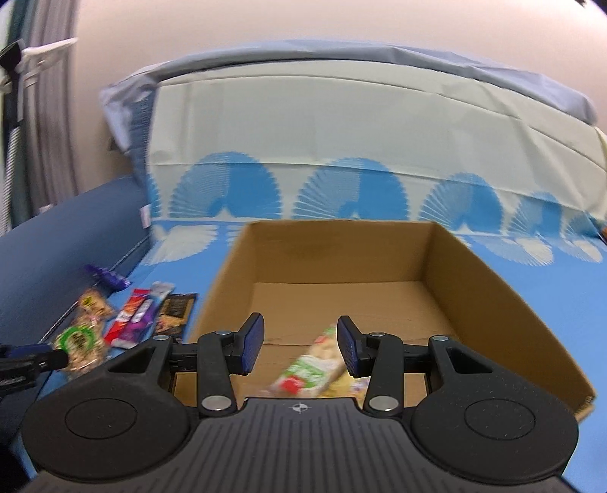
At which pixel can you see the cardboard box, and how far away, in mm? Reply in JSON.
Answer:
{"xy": [493, 303], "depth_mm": 245}

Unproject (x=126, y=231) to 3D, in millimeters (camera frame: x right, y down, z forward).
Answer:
(-365, -49, 512)

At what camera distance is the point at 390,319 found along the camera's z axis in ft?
1.15

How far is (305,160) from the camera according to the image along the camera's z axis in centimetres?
61.2

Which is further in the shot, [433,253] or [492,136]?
[492,136]

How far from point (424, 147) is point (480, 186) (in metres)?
0.19

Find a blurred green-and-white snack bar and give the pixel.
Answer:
(315, 368)

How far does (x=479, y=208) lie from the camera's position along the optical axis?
0.63m

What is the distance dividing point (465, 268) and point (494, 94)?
2.024 ft

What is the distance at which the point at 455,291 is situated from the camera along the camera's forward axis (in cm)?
32.5

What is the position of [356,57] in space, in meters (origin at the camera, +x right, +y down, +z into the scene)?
(0.135, -0.483, 0.561)

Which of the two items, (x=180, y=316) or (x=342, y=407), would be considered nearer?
(x=342, y=407)

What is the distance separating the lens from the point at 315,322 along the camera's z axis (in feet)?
1.16

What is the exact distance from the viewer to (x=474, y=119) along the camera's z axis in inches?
22.40

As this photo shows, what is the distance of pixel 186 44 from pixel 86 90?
0.44 metres

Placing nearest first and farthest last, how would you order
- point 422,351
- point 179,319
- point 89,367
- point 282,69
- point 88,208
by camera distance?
point 422,351 → point 89,367 → point 179,319 → point 88,208 → point 282,69

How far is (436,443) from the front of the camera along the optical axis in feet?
0.13

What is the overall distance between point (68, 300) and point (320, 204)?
0.54 m

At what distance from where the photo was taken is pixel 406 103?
571mm
